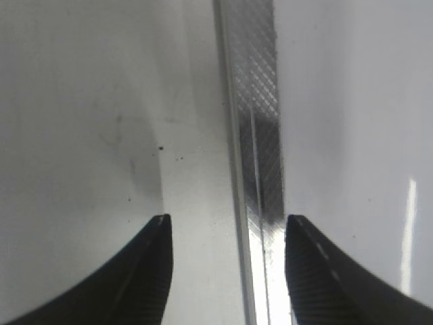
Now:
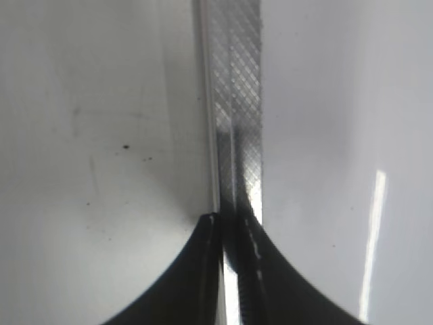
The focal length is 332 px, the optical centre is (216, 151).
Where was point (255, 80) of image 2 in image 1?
[272, 85]
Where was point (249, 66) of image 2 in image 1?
[266, 72]
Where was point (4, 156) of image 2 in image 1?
[61, 156]
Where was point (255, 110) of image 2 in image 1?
[273, 111]
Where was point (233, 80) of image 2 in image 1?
[252, 85]
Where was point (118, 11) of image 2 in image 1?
[156, 32]
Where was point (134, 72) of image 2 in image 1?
[169, 82]
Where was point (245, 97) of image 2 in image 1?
[264, 99]
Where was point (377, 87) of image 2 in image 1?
[383, 87]
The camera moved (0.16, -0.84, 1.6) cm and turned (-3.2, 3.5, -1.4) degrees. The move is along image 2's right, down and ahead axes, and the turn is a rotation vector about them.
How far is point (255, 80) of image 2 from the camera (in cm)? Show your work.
Match in image 1: (272, 85)
Lens distortion: small
Without the rotation = (272, 85) rotated by (3.2, -3.5, 1.4) degrees = (254, 67)
Disparity in y = 67 - 80 = -13 px
Pixels from centre = 67 - 151 = -84 px
Depth = (focal length × move down - pixels from centre × move ahead) / disparity = (332 × (-0.84) - (-84) × 1.6) / (-13) = (-278.88 - (-134.4)) / (-13) = -144.48 / (-13) = 11.1 cm
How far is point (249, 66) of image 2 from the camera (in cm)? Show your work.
Match in image 1: (266, 72)
Lens distortion: small
Without the rotation = (266, 72) rotated by (3.2, -3.5, 1.4) degrees = (248, 54)
Disparity in y = 54 - 66 = -12 px
Pixels from centre = 54 - 151 = -97 px
Depth = (focal length × move down - pixels from centre × move ahead) / disparity = (332 × (-0.84) - (-97) × 1.6) / (-12) = (-278.88 - (-155.2)) / (-12) = -123.68 / (-12) = 10.3 cm
